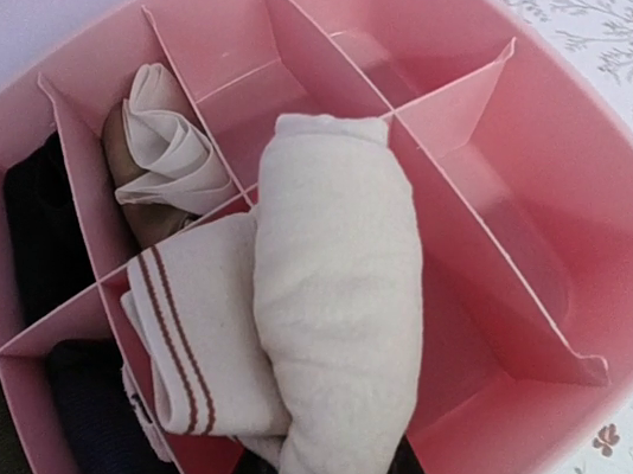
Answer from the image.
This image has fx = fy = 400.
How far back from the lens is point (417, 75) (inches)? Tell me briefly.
From where the picture was taken, point (417, 75) is about 8.1 inches away.

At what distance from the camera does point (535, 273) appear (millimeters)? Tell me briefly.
From the lens, point (535, 273) is about 175 millimeters away.

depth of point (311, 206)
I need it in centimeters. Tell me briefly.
Point (311, 206) has a depth from the camera of 7.4 centimeters.

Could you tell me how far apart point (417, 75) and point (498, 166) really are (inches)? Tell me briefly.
The distance separating point (417, 75) and point (498, 166) is roughly 2.7 inches.

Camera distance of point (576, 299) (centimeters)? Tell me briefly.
Point (576, 299) lies at roughly 16.4 centimeters from the camera.

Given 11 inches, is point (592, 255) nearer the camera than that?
Yes

